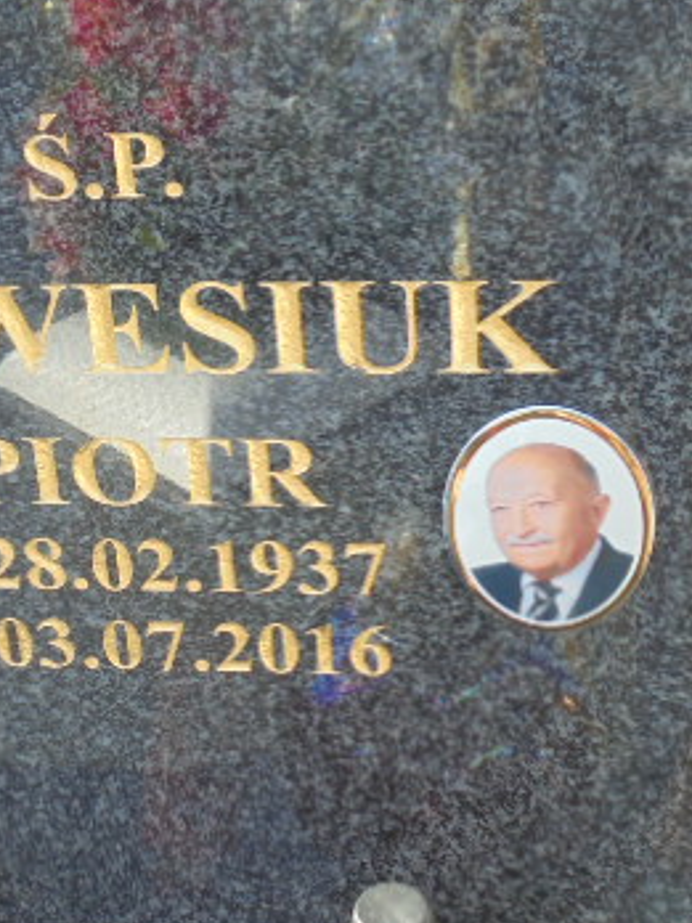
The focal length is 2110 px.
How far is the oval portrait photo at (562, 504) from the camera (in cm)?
90.6
